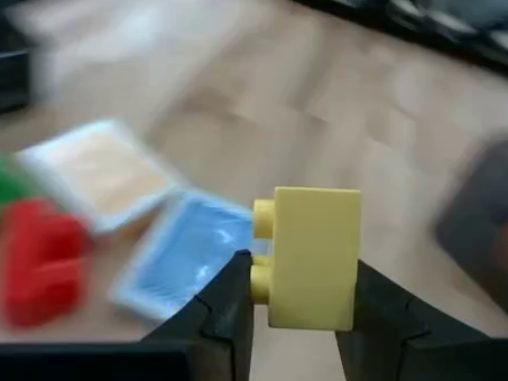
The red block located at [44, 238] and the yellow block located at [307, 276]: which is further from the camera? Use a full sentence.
When the red block located at [44, 238] and the yellow block located at [307, 276] are compared by camera distance, the farther is the red block.
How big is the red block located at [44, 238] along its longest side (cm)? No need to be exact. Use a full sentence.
The span of the red block located at [44, 238] along its longest direction is 7 centimetres.
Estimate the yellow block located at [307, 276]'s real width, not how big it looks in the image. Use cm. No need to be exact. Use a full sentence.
The true width of the yellow block located at [307, 276] is 2 centimetres.
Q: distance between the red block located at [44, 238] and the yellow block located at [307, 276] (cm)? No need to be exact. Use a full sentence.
Going straight from the red block located at [44, 238] to the yellow block located at [307, 276] covers 17 centimetres.
